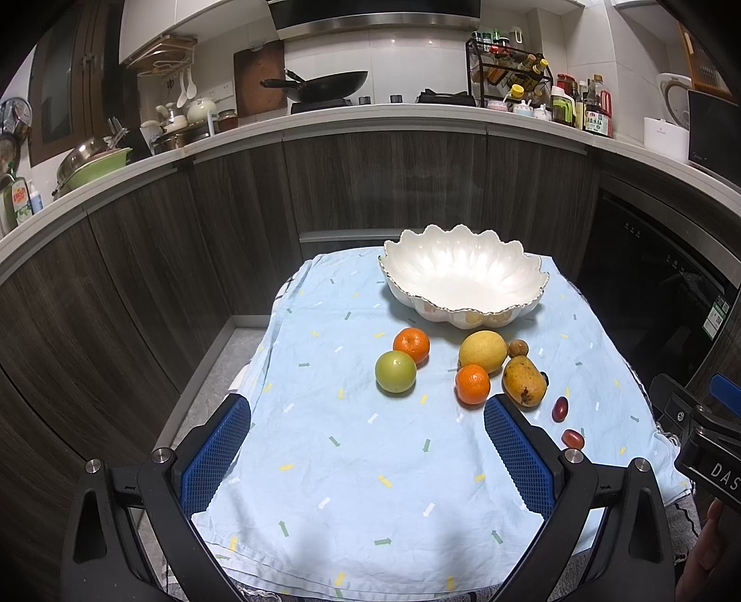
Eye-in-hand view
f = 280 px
**Question:** Figure out whether the light blue cloth or the lemon is nearer the camera.
**Answer:** The light blue cloth

**Question:** Figure out whether the green apple or the black wok is nearer the camera.
**Answer:** The green apple

**Question:** Figure out whether the white scalloped bowl or the mango at x=523, y=383 is nearer the camera.
**Answer:** The mango

**Question:** Tell me the width of the green apple in the real world. Use centimeters.
**Answer:** About 4.6 cm

